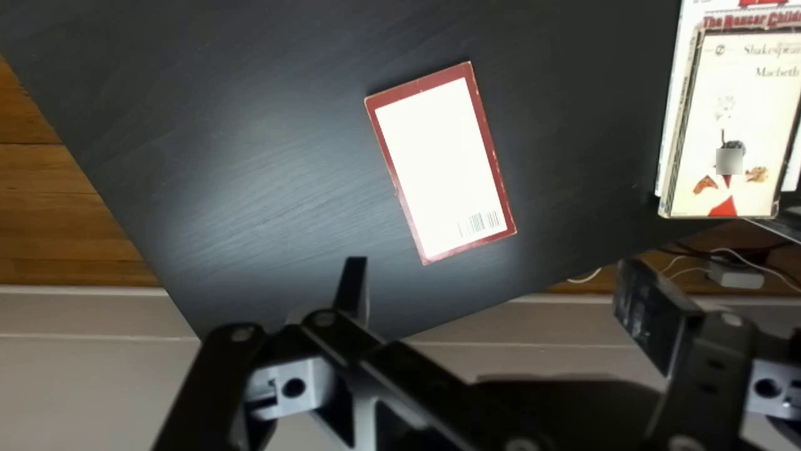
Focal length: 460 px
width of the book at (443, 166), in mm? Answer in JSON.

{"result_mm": 109}

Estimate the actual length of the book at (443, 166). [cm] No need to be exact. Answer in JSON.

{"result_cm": 19}

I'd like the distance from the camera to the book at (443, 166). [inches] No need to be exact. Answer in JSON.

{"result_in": 19}

